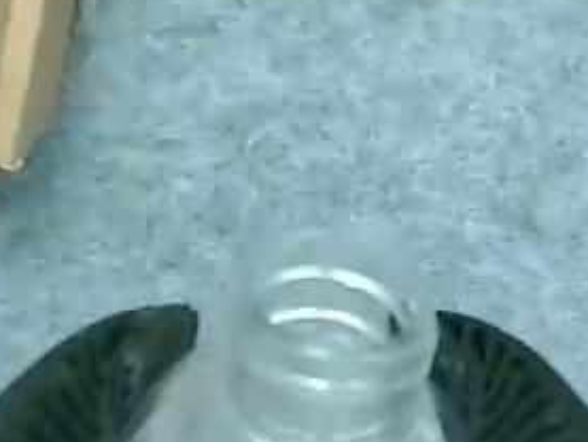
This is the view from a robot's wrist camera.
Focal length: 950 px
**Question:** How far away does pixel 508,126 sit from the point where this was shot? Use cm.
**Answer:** about 21.9 centimeters

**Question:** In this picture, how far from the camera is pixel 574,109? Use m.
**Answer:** about 0.218 meters

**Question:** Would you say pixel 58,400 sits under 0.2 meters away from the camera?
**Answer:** yes

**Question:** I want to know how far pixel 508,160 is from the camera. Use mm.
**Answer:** about 221 millimeters

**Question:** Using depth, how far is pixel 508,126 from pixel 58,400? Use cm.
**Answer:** about 14.3 centimeters

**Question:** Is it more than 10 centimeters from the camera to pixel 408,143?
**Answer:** yes

